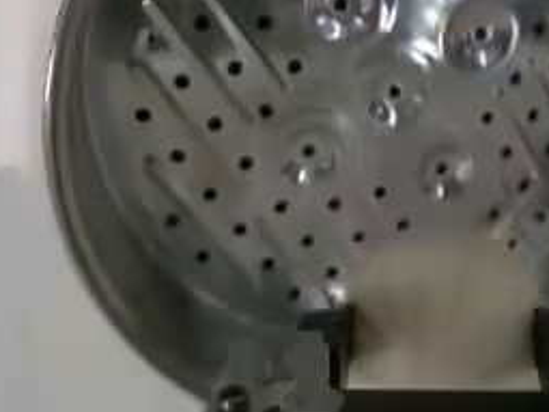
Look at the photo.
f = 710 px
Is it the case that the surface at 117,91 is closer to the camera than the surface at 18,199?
yes
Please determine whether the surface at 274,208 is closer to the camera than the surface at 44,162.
no
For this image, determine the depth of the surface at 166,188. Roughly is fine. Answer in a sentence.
From where the picture was taken, the surface at 166,188 is about 349 mm away.
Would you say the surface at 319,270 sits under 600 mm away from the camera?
yes
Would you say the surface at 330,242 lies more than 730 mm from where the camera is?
no
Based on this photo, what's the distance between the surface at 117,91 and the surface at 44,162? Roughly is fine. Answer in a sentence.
The direct distance between the surface at 117,91 and the surface at 44,162 works out to 67 mm.
